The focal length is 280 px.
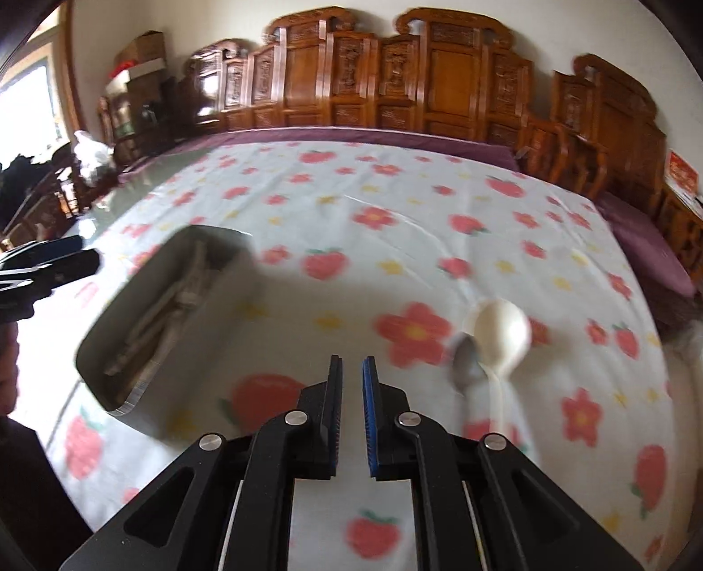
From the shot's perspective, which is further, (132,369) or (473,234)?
(473,234)

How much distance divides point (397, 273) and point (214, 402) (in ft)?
0.698

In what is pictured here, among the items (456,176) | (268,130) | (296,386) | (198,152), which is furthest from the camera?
(268,130)

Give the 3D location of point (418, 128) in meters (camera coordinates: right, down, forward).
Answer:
(0.293, -0.691, 1.047)

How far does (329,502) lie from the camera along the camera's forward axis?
5.47 inches

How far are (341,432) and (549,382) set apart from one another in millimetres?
183

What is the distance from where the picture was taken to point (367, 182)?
43.5 cm

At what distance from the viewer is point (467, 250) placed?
0.306 metres

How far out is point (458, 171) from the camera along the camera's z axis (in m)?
0.474

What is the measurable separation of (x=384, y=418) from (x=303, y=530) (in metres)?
0.131

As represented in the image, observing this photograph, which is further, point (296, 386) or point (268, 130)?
point (268, 130)

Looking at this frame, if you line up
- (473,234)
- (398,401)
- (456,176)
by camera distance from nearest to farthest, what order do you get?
(398,401) → (473,234) → (456,176)

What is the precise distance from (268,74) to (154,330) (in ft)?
4.849

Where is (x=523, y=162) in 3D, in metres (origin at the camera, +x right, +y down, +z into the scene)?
(0.642, -0.471, 0.815)

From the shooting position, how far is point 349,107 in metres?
1.095

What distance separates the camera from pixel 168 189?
1.686 feet

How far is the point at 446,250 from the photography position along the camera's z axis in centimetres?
30.7

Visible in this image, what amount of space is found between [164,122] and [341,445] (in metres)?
2.090

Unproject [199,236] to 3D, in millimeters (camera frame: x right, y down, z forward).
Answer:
(-174, -58, 281)

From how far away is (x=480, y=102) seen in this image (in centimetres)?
87.8

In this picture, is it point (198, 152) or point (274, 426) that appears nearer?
point (274, 426)

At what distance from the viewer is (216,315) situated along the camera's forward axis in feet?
0.694

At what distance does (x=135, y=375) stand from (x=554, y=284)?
47.1cm
